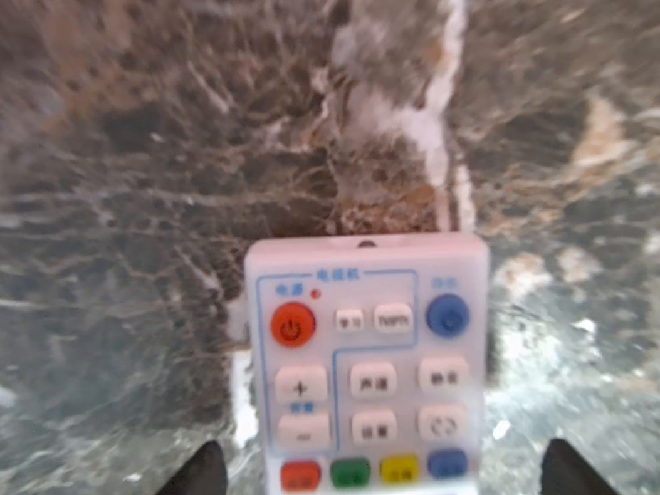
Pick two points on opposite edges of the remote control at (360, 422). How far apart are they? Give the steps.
Real span ~ 4.7 cm
Edge pixels: (260, 422), (482, 422)
Span in pixels = 482 - 260 = 222 px
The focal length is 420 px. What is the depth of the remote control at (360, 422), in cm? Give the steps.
Distance from the camera = focal length * real span / span in pixels = 420 * 4.7 / 222 = 8.9 cm
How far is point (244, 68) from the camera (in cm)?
8.6
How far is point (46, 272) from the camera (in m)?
0.09
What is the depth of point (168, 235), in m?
0.09
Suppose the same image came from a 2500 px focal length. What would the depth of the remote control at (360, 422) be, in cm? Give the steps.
Distance from the camera = focal length * real span / span in pixels = 2500 * 4.7 / 222 = 52.9 cm
